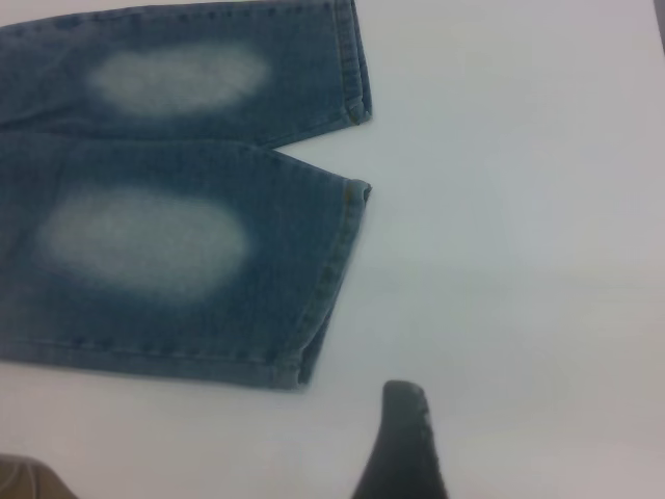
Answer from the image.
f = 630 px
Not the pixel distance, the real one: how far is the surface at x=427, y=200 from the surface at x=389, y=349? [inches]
~5.3 in

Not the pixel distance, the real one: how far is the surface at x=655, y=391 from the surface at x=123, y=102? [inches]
~19.6 in

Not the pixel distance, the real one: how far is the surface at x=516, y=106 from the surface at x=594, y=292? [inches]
~7.4 in

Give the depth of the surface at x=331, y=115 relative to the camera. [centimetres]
56.4 cm.

